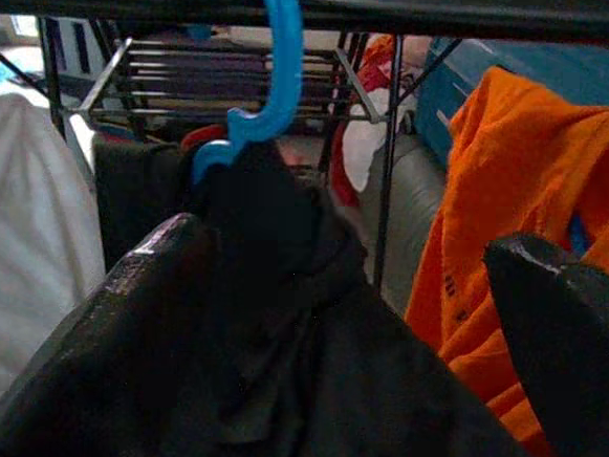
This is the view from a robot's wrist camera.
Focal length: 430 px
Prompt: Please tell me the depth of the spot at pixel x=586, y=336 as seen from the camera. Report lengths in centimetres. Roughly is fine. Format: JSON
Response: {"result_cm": 7}

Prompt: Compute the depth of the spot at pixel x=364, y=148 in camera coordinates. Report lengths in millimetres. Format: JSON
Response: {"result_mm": 959}

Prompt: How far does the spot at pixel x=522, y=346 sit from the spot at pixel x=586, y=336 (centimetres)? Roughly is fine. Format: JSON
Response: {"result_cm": 2}

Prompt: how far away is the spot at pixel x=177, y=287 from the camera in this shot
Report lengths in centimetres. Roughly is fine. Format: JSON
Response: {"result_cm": 8}

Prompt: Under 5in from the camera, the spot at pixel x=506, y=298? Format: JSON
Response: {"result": true}

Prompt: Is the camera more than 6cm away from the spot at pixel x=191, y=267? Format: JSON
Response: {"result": true}

